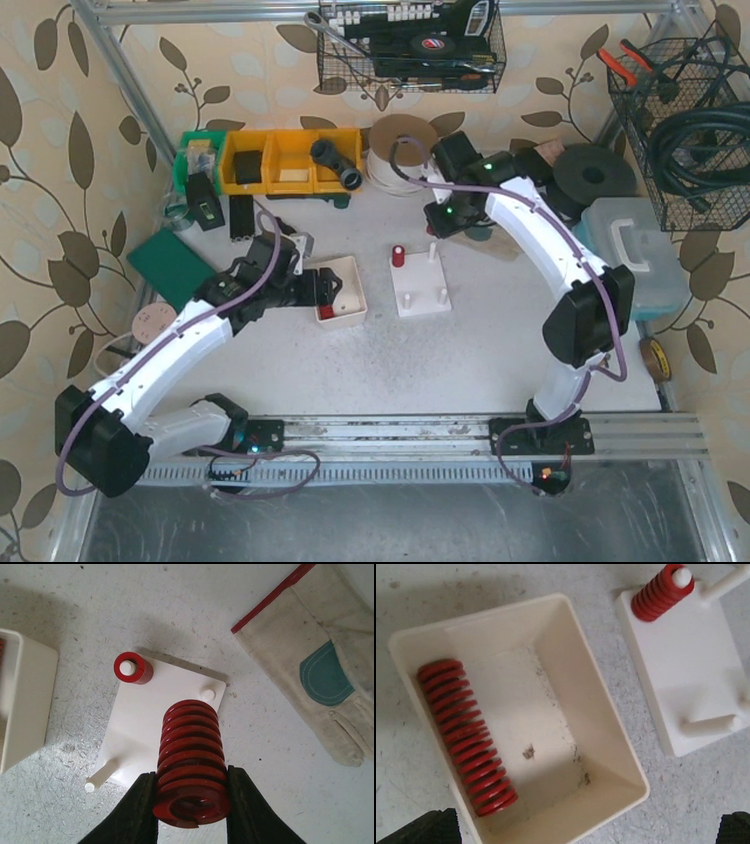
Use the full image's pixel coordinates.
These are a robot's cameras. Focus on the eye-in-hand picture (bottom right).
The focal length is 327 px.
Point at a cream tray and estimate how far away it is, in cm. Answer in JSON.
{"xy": [601, 805], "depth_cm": 22.1}
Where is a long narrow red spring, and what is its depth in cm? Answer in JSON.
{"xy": [466, 737], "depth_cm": 21.3}
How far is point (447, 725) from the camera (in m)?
0.210
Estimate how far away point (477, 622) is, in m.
0.189
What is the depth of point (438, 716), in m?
0.211
